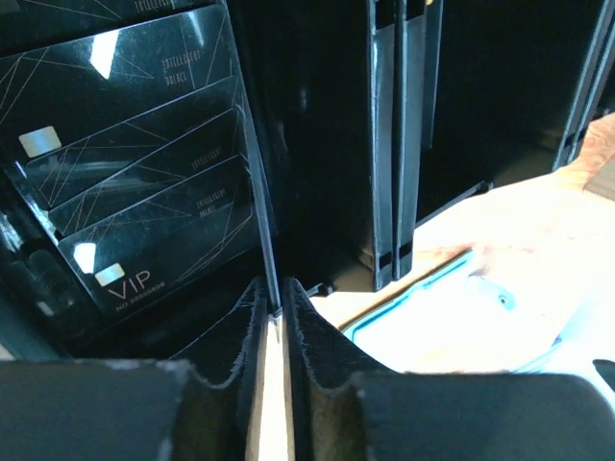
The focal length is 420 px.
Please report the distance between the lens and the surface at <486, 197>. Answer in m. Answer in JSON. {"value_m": 0.363}
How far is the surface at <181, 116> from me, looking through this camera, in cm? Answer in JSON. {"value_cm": 16.0}
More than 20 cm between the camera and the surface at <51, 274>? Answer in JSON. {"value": false}
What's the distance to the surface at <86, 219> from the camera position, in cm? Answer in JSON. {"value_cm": 15.8}
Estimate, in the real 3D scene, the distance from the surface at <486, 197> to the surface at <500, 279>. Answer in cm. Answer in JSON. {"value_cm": 15.7}
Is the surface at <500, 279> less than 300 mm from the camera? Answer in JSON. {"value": false}
